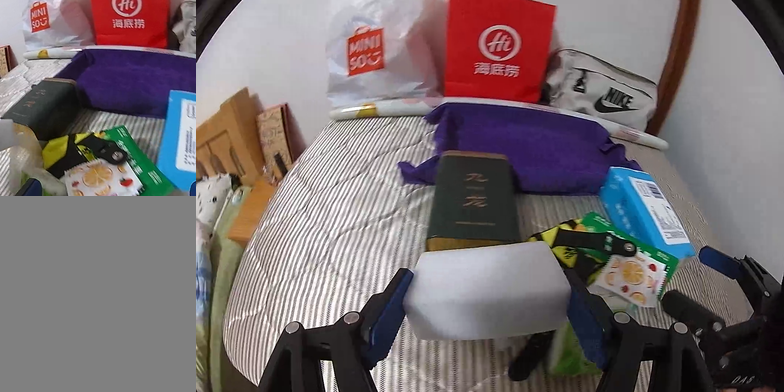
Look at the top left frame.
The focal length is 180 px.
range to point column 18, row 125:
22.8 centimeters
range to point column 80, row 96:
31.2 centimeters
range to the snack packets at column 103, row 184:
14.2 centimeters
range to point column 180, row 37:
46.5 centimeters
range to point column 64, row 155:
20.6 centimeters
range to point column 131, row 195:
12.7 centimeters
